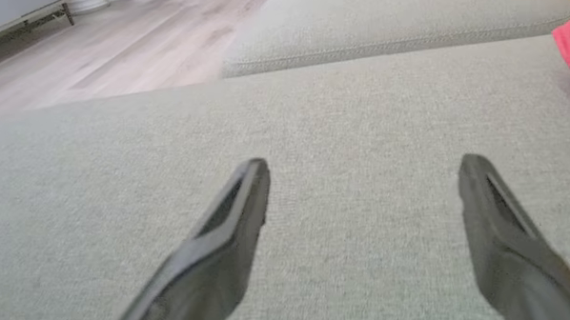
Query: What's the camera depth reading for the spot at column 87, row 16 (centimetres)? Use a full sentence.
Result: From the lens, the spot at column 87, row 16 is about 327.7 centimeters away.
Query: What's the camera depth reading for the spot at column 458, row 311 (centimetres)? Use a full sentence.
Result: From the lens, the spot at column 458, row 311 is about 19.6 centimeters away.
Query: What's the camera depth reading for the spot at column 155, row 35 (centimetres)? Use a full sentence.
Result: From the lens, the spot at column 155, row 35 is about 240.1 centimeters away.
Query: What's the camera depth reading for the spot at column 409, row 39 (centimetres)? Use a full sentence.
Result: From the lens, the spot at column 409, row 39 is about 61.3 centimeters away.
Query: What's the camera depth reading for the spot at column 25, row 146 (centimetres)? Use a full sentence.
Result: From the lens, the spot at column 25, row 146 is about 45.1 centimeters away.
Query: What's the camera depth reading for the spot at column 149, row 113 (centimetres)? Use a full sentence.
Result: From the lens, the spot at column 149, row 113 is about 45.3 centimeters away.
